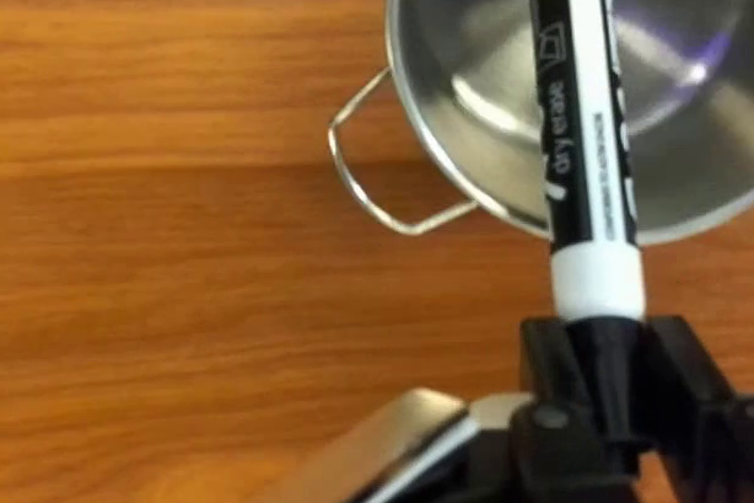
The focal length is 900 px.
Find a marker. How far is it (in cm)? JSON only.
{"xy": [599, 281], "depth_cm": 16.5}
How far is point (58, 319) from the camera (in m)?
0.270
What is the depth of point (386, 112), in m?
0.247
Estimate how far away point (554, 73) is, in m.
0.179
